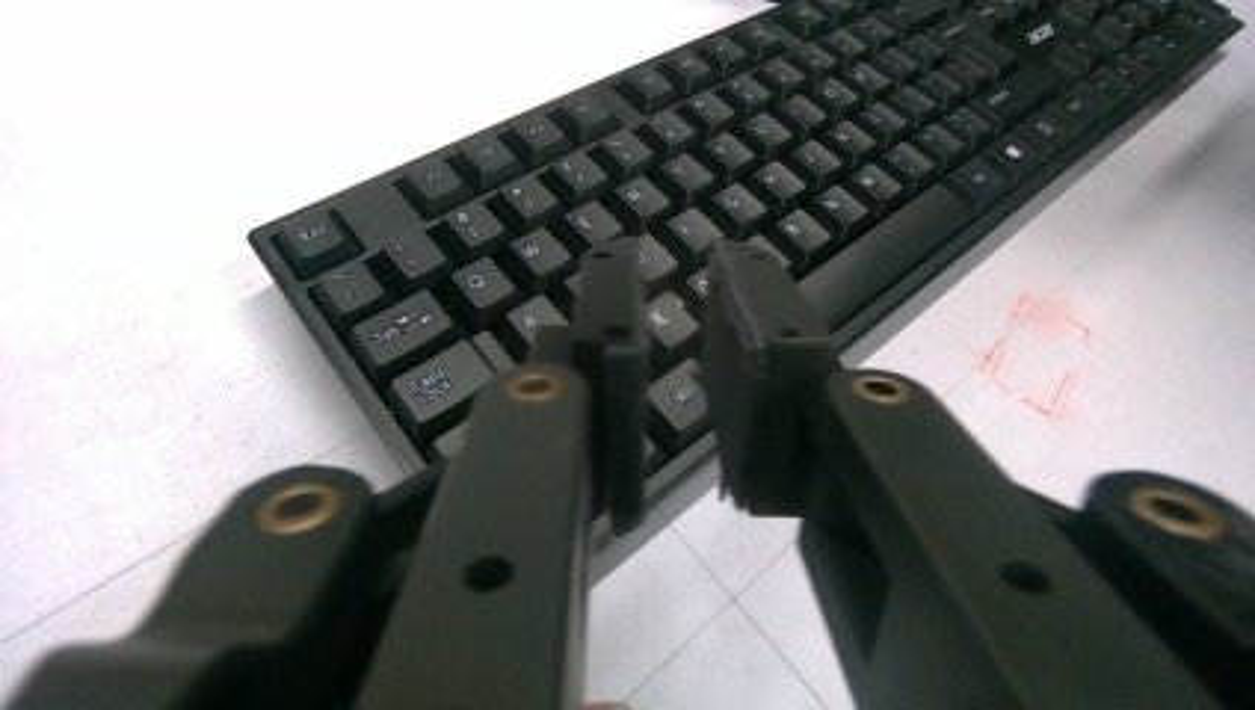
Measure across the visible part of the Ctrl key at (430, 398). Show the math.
True size ≈ 2.4 cm
Endpoints: (399, 422), (480, 361)
Apparent size = √((480 − 399)² + (422 − 361)²) = 101 px
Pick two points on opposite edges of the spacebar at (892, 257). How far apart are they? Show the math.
True size ≈ 1.7 cm
Endpoints: (872, 231), (904, 273)
Apparent size = √((904 − 872)² + (273 − 231)²) = 53 px
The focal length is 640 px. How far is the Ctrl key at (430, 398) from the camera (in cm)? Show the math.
Depth = focal length × true size / apparent size = 640 × 2.4 / 101 = 15.2 cm
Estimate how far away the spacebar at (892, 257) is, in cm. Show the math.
Depth = focal length × true size / apparent size = 640 × 1.7 / 53 = 20.5 cm
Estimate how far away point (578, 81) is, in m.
0.259
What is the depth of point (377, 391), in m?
0.157
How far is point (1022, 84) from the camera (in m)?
0.254
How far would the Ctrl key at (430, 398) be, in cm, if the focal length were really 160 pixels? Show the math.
Depth = focal length × true size / apparent size = 160 × 2.4 / 101 = 3.8 cm
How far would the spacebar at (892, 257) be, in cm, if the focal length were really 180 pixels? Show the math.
Depth = focal length × true size / apparent size = 180 × 1.7 / 53 = 5.8 cm
